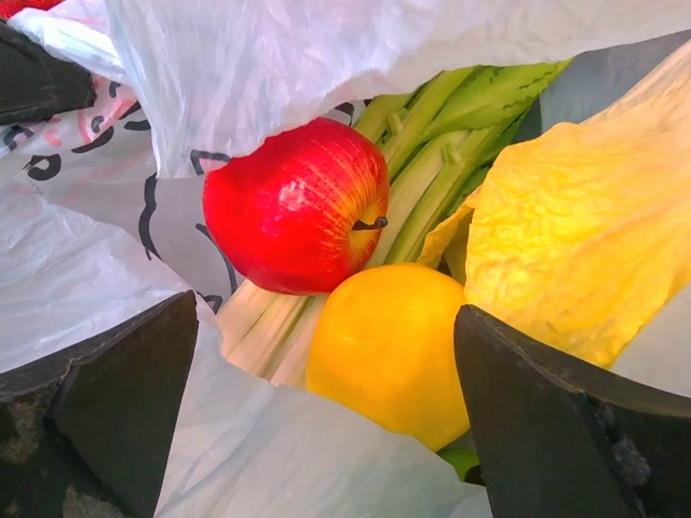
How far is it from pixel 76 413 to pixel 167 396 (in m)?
0.047

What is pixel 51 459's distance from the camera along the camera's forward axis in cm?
7.3

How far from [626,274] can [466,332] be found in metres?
0.059

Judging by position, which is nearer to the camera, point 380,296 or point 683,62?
point 380,296

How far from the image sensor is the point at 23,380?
8.0 cm

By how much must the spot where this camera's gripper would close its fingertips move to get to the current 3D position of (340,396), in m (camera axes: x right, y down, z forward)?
(0.007, 0.033, 0.020)

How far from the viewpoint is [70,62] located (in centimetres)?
15.4

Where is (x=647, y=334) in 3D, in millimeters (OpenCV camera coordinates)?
(90, 22, 141)

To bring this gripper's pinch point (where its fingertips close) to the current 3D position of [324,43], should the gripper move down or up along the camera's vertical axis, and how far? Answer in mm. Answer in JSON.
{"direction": "up", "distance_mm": 81}

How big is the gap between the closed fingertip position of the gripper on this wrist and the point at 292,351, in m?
0.084

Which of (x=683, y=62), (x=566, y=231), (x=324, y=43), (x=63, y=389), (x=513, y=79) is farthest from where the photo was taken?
(x=513, y=79)

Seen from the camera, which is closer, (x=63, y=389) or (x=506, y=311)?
(x=63, y=389)

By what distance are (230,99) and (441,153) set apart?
134 millimetres

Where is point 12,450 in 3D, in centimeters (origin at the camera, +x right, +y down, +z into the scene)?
(-4.7, 2.7, 6.4)

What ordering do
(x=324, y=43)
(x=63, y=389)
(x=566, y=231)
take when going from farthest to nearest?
(x=566, y=231), (x=324, y=43), (x=63, y=389)

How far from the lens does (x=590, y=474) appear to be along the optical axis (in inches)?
2.88

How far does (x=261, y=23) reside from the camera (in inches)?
5.16

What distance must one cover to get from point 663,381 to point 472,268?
6.1cm

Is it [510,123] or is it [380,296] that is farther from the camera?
[510,123]

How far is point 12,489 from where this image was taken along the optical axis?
0.212ft

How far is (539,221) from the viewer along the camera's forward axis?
162mm

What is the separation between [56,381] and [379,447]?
0.373ft

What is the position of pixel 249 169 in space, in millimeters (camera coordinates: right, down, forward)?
(-37, -34, 177)

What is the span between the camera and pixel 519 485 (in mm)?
99

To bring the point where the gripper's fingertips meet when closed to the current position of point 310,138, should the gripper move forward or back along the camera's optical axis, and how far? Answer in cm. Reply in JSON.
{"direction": "forward", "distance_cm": 2.7}

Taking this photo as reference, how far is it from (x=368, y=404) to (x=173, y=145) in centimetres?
10.7

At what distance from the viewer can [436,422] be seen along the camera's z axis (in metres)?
0.159
